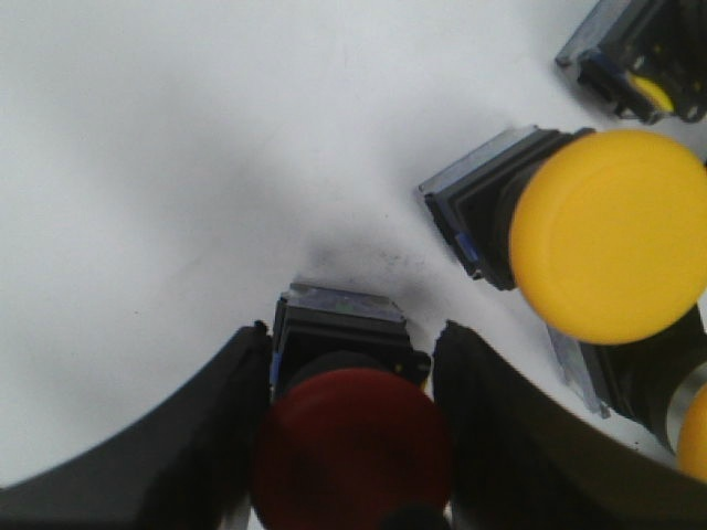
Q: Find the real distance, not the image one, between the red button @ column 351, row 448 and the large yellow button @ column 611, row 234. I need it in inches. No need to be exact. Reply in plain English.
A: It's about 2 inches.
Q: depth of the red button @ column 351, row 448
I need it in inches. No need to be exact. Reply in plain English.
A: That's 4 inches.
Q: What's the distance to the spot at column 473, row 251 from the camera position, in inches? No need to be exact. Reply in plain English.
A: It's 5 inches away.
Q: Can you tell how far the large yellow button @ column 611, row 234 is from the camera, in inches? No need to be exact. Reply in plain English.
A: Estimated at 4 inches.
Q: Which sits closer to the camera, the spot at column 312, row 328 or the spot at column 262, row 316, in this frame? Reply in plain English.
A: The closer one is the spot at column 312, row 328.
